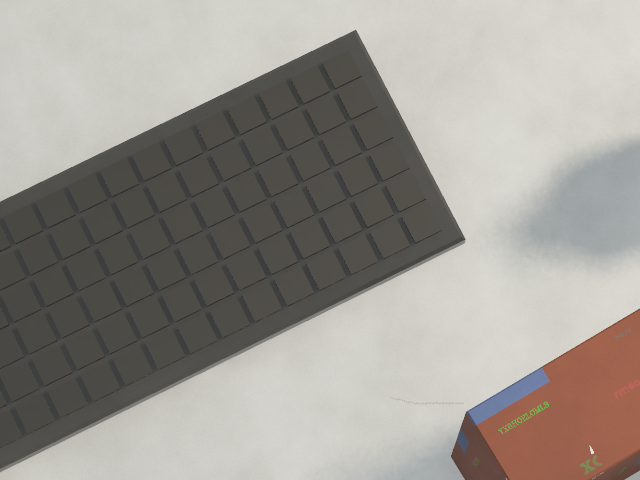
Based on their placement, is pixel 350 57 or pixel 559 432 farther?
pixel 350 57

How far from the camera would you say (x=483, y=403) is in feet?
4.312

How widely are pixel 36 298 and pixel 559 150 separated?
0.293 m

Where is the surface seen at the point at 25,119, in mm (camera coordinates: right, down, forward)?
(-160, -65, 1513)

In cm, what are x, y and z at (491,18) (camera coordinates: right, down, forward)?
(9.4, -12.1, 152.4)

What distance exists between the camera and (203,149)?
4.903 ft

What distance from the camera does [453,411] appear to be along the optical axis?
1.479 m

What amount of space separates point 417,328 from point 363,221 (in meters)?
0.064

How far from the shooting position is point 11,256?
4.854ft

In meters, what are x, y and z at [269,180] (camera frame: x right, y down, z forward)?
(-0.027, -0.032, 1.488)

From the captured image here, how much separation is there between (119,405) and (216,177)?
133mm

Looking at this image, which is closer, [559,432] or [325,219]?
[559,432]

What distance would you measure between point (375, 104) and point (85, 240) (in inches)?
6.75

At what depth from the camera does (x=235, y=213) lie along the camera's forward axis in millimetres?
1487

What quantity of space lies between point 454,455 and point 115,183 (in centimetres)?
23.2

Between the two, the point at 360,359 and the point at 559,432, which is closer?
the point at 559,432

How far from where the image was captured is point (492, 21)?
152.4cm

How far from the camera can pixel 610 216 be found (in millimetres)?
1501

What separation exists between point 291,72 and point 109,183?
0.378ft

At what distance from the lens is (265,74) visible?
150.4 centimetres

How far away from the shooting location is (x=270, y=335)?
58.09 inches
